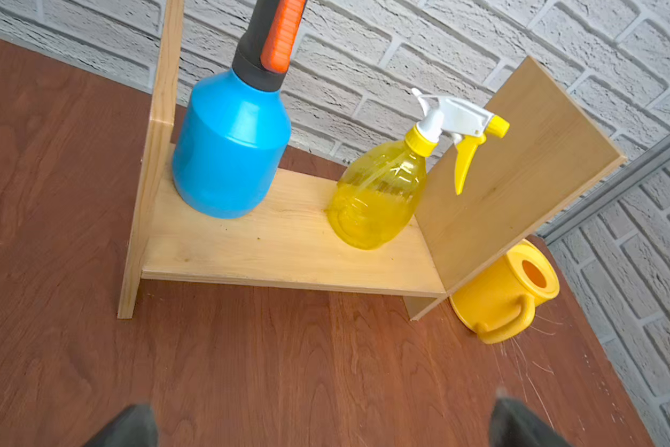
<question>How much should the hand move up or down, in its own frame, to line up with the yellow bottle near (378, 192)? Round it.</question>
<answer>6 cm down</answer>
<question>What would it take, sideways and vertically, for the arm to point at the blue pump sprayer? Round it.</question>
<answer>7 cm left, 1 cm up</answer>
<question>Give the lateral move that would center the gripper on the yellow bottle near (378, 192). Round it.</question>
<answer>5 cm right</answer>
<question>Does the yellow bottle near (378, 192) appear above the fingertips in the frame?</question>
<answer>yes</answer>
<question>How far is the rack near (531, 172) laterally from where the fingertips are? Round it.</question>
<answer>21 cm right</answer>
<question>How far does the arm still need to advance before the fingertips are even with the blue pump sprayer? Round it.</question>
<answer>22 cm</answer>
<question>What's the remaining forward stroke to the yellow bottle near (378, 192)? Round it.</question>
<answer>28 cm</answer>
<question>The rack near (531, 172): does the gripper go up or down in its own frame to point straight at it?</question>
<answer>down</answer>
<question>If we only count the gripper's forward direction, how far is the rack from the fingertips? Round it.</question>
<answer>28 cm</answer>
